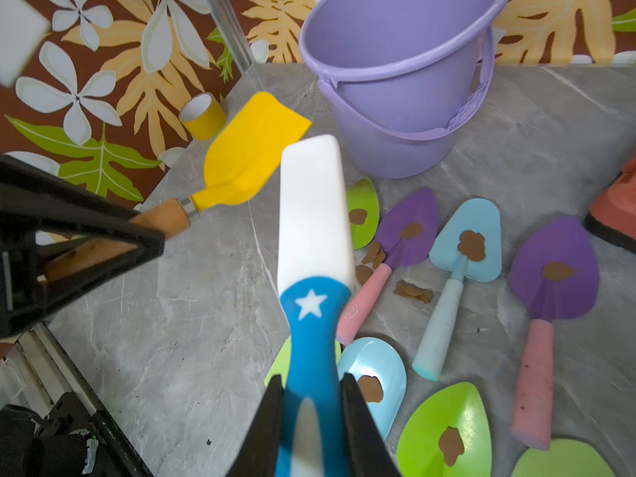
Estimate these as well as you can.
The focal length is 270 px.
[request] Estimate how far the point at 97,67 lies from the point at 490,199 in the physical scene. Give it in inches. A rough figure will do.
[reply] Looks like 27 in.
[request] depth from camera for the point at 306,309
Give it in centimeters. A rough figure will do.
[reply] Estimated at 10 cm.
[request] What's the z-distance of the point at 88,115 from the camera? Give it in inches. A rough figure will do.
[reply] Depth: 19 in.
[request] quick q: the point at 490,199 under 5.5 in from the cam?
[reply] no
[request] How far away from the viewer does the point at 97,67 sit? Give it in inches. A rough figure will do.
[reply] Around 19 in.
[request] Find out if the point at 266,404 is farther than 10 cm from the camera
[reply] no
